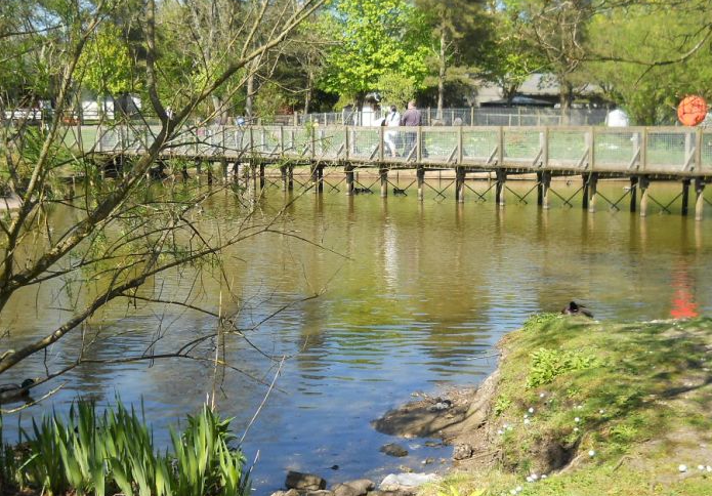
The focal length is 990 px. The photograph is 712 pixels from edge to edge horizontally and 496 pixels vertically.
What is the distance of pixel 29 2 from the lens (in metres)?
6.25

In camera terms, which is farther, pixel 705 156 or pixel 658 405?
pixel 705 156

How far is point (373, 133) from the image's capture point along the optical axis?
32.9 meters

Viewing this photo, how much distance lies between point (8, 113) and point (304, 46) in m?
2.28

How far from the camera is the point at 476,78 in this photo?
60.3 m

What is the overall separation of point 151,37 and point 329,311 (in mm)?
9865

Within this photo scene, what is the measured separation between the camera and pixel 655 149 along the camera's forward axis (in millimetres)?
26577

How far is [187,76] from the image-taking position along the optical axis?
621 cm

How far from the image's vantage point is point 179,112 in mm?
5977

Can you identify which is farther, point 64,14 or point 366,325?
point 366,325

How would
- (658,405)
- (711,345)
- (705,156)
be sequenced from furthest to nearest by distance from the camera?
1. (705,156)
2. (711,345)
3. (658,405)

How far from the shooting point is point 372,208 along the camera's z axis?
3201cm

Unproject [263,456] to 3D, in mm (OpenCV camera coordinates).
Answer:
(-841, 1902, 9022)

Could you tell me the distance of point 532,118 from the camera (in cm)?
5274

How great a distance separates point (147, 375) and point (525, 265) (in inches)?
403

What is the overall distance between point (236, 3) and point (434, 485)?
335cm

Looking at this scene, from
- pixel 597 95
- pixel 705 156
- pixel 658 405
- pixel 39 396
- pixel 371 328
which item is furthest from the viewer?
pixel 597 95

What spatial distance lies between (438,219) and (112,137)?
2200cm

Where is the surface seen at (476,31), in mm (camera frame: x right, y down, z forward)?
(6630, -11880, 54257)

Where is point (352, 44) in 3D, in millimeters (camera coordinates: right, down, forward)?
(-173, -11554, 56326)

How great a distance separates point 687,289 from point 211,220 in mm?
11641

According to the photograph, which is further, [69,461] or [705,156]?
[705,156]

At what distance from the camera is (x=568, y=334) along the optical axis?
10.0 metres
